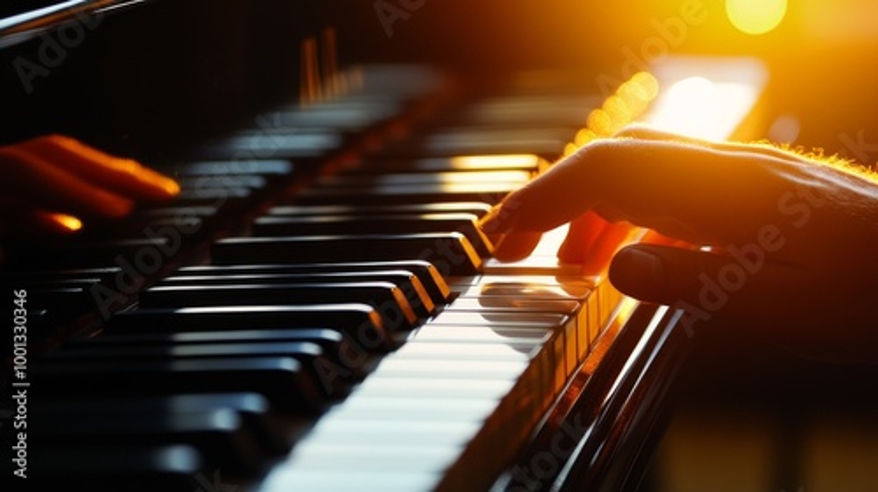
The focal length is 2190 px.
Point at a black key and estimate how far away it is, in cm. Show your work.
Location: (276, 336)
Opposite edges: (69, 343), (371, 354)
Span in pixels = √((371 − 69)² + (354 − 343)²) = 302 px
Real span ≈ 9.0 cm
Depth = focal length × real span ÷ span in pixels = 2190 × 9.0 ÷ 302 = 65.3 cm
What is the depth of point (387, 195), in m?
0.850
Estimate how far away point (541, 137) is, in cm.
95.7
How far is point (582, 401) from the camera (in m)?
0.679
